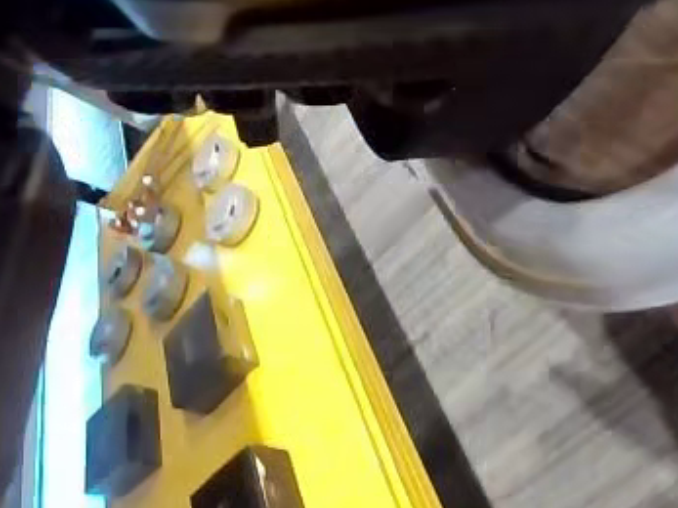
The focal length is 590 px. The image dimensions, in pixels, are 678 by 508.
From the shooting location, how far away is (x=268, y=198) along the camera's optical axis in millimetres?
780

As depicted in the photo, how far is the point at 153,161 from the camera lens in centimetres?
103.2

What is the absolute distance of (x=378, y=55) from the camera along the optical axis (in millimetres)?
62

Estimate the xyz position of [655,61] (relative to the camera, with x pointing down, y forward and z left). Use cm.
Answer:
(-4.3, 14.1, -6.9)

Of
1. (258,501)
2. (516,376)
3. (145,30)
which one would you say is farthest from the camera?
(516,376)

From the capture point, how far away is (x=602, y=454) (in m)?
0.65

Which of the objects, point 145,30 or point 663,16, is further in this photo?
point 663,16

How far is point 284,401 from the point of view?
25.41 inches

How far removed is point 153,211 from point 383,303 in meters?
0.41

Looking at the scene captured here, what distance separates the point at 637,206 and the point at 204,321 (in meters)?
0.64

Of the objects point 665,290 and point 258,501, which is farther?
point 258,501

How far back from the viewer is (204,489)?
62.6 cm

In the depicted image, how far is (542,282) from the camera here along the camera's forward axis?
0.546ft

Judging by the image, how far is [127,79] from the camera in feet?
0.20

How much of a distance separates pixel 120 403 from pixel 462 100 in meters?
0.81

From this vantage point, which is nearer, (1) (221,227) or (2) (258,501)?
(2) (258,501)

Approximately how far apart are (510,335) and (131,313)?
0.55m

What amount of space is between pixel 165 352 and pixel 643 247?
70.1 centimetres

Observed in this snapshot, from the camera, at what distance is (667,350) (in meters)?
0.64

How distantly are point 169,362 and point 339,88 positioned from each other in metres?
0.73

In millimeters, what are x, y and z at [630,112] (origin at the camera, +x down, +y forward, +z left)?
(-32, 146, -66)

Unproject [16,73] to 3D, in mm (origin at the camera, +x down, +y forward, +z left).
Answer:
(-18, 56, 33)

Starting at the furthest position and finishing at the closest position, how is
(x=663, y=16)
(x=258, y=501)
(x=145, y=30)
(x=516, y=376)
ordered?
1. (x=516, y=376)
2. (x=258, y=501)
3. (x=663, y=16)
4. (x=145, y=30)
